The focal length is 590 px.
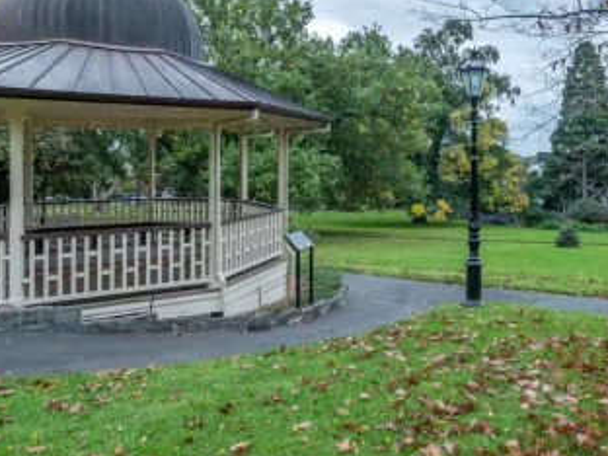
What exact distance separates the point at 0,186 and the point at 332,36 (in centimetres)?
1448

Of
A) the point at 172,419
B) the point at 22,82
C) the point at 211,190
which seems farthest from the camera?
the point at 211,190

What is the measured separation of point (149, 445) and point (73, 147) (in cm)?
1864

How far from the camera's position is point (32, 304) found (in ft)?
24.3

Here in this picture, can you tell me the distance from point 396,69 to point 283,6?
5.58 metres

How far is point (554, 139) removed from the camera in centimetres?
610

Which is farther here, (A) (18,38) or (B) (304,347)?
(A) (18,38)

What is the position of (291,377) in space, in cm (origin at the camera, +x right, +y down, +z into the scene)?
(-12, 133, 555)

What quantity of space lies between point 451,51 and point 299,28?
67.8ft

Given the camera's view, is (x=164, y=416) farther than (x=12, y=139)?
No

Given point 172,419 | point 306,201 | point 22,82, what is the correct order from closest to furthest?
point 172,419, point 22,82, point 306,201

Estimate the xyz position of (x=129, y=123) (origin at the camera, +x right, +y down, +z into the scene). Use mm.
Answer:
(-3272, -1969, 10932)

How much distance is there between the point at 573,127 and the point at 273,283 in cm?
597

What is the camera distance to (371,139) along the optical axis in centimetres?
2536

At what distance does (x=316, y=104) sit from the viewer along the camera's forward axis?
23.9 metres

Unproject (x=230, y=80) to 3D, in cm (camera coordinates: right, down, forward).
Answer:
(-124, -251, 985)

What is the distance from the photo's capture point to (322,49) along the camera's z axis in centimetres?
2408

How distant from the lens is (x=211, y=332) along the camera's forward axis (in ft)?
25.1

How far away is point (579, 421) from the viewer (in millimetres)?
4431

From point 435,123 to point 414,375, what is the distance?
34664 mm

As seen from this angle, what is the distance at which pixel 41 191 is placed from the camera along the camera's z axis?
23476 mm

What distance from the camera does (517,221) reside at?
129 feet

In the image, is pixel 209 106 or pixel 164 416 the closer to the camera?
pixel 164 416
